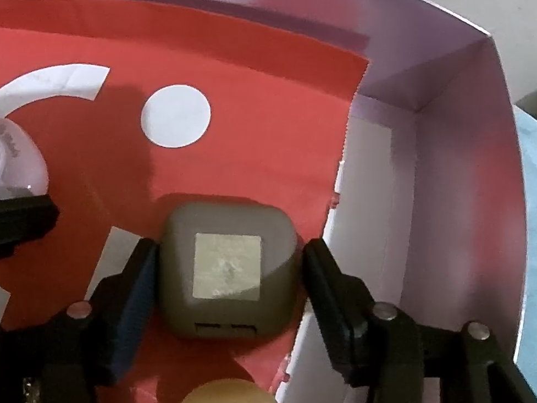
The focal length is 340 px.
If you swept your gaze across the photo from one side edge to the other, which edge, left or right, should you start from to reach the pale lilac box at x=459, y=87 as late as possible? -> Left.
If a sensor reports each object's distance from the lens in meters, which reading would be higher, the grey rounded-cube charger at x=228, y=269 or the red liner at x=239, y=64? -> The red liner.
